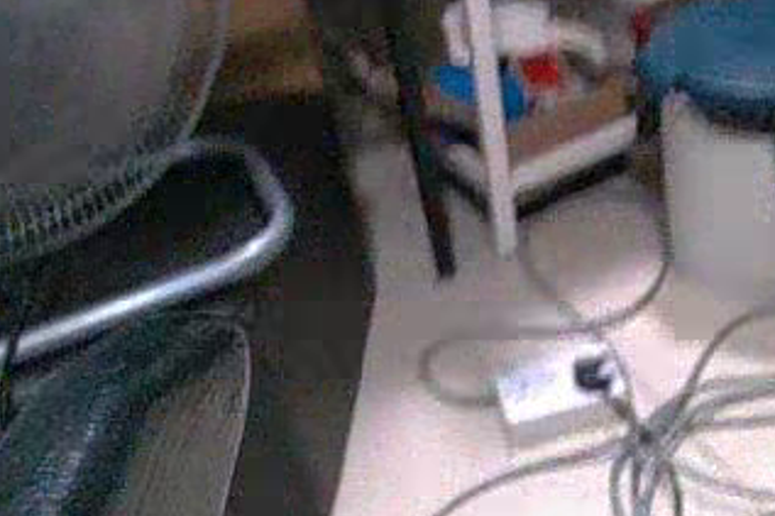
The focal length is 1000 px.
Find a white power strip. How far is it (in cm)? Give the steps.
Location: (553, 397)
Edges: (502, 410), (623, 378)
Span in the image = sqrt((623 - 502)^2 + (410 - 378)^2) = 125 px
Actual span ≈ 13.4 cm
Depth = focal length * actual span / span in the image = 1000 * 13.4 / 125 = 107.2 cm
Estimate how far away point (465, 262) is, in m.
1.27
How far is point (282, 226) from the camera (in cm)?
82.2
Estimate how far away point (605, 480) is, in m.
0.99
